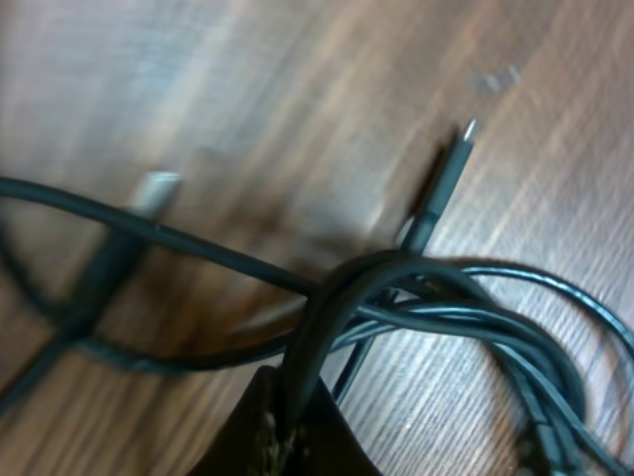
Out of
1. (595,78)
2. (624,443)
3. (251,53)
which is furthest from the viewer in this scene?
(624,443)

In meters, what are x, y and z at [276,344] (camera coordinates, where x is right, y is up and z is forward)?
(-0.012, -0.031, 0.123)

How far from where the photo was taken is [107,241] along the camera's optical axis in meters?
0.111

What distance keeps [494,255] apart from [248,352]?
8.2 centimetres

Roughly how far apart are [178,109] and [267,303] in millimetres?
59

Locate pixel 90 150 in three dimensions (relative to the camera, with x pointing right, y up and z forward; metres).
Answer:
(-0.058, 0.023, 0.107)

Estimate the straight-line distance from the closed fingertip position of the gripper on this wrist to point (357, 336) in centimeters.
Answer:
3.4

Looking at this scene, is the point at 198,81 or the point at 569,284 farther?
the point at 569,284

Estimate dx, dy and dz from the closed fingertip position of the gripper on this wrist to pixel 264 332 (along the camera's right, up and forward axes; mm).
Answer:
(-10, 6, 30)

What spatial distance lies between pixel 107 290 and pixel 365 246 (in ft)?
0.240

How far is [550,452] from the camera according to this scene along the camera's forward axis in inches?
5.70

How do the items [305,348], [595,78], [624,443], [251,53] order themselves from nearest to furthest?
1. [305,348]
2. [251,53]
3. [595,78]
4. [624,443]

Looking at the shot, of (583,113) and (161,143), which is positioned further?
(583,113)

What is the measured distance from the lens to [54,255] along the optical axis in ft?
0.358

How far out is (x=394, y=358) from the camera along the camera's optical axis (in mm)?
136

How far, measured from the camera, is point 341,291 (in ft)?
0.360

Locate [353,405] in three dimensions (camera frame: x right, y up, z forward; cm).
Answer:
(1.1, -5.3, 13.5)

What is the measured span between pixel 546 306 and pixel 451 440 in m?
0.055

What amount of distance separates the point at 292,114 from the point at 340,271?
45 millimetres

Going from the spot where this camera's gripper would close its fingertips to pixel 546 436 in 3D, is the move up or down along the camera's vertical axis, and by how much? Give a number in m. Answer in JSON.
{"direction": "down", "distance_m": 0.032}

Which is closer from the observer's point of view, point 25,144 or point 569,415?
point 25,144

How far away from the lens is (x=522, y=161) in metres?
0.136

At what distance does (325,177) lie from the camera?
123 millimetres

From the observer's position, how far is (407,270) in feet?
0.382

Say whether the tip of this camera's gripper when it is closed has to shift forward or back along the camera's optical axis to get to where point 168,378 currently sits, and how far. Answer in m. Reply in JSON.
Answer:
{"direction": "forward", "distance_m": 0.026}

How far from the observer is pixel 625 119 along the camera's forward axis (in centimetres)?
14.2
